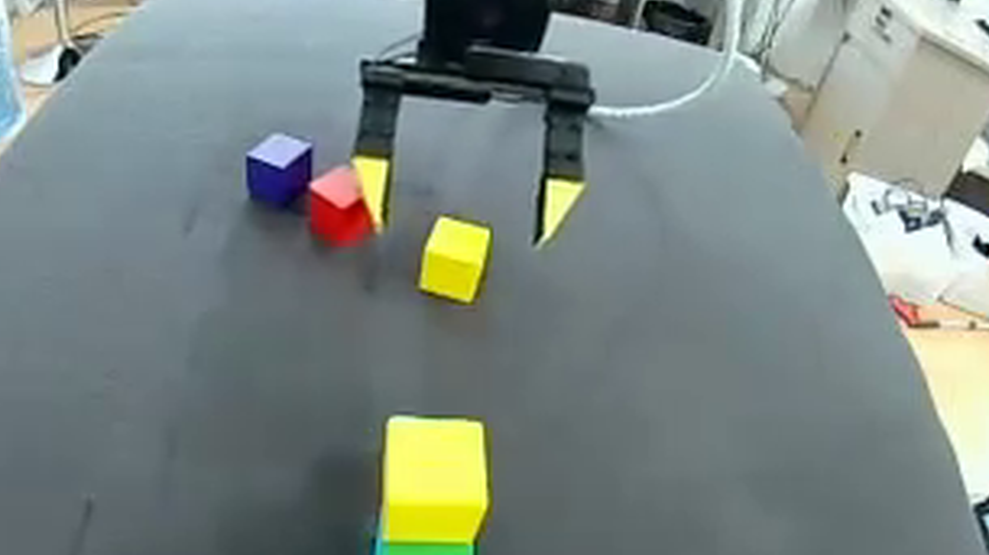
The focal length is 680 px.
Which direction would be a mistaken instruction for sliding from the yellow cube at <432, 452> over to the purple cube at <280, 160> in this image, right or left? right
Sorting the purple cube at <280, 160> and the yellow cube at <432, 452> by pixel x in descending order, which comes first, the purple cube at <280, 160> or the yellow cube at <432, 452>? the yellow cube
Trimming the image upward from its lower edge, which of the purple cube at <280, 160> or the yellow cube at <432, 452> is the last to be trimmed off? the purple cube
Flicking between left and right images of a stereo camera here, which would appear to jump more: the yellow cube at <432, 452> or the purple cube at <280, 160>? the yellow cube
